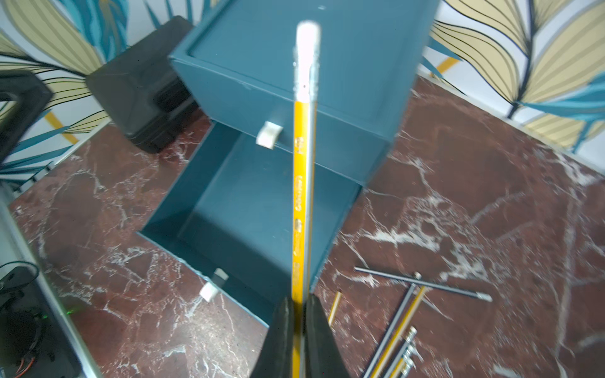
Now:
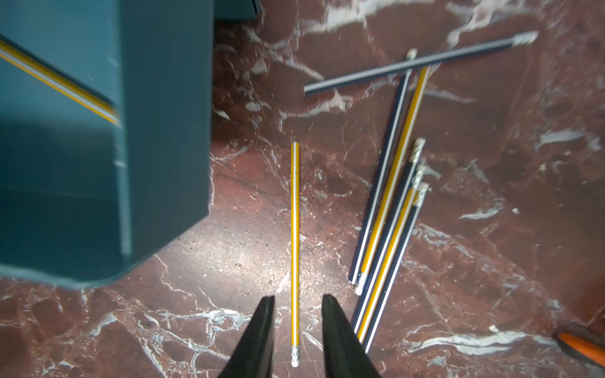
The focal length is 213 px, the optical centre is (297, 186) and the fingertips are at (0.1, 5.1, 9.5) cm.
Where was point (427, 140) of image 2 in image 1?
[418, 330]
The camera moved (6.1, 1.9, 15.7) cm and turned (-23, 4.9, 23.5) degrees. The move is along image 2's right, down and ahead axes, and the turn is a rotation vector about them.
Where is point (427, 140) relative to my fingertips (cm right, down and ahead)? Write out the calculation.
Match in image 1: (418, 330)
Lens distortion: small, but non-square pixels can throw off triangulation
Depth by eye ≈ 18.2 cm
Right of the camera ≈ 11.2 cm
Down from the camera ≈ -3.6 cm
From the fingertips = (right, down, depth) − fingertips = (11.2, -3.6, 18.2) − (0.1, 5.1, 9.5) = (11.1, -8.7, 8.7) cm
Between the fingers? no
